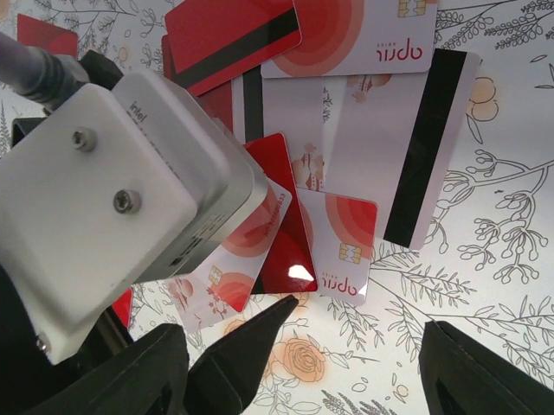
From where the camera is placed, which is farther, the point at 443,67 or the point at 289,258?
the point at 289,258

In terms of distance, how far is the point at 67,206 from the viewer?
89 mm

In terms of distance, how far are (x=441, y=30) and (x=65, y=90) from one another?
13.7cm

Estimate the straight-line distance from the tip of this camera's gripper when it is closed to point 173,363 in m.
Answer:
0.03

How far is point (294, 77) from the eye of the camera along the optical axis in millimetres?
186

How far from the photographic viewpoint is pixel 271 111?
19.7cm

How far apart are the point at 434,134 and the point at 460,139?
1.1 centimetres

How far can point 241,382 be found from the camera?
11.8cm

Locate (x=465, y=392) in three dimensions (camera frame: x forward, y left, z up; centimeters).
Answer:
(6.9, -3.7, -3.6)

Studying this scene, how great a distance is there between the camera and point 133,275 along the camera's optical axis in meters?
0.09

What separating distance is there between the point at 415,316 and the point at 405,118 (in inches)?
3.60

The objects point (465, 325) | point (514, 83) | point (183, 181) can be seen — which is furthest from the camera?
point (465, 325)

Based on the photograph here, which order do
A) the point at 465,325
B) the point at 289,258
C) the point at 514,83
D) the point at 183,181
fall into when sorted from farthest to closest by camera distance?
1. the point at 289,258
2. the point at 465,325
3. the point at 514,83
4. the point at 183,181

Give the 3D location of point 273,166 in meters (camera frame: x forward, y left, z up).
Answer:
(0.199, 0.001, 0.022)

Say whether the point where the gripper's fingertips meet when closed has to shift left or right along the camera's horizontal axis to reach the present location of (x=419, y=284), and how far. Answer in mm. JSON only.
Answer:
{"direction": "right", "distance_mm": 58}

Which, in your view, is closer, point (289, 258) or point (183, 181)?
point (183, 181)

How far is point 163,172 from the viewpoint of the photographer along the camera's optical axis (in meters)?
0.08

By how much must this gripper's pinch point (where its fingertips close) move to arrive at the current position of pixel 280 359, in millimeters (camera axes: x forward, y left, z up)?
(125, 6, -55)

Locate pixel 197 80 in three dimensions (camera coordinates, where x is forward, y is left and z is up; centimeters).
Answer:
(22.0, 4.6, 7.4)

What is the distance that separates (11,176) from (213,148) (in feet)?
0.18

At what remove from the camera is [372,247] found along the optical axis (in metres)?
0.18

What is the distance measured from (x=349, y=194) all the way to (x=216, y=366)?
9.9cm

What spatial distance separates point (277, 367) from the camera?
22.1 centimetres

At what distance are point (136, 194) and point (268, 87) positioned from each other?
131 millimetres

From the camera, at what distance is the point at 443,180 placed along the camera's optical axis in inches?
6.06

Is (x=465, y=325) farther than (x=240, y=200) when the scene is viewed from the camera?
Yes

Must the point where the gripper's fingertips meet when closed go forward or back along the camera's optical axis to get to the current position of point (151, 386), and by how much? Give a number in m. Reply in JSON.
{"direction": "back", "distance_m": 0.017}
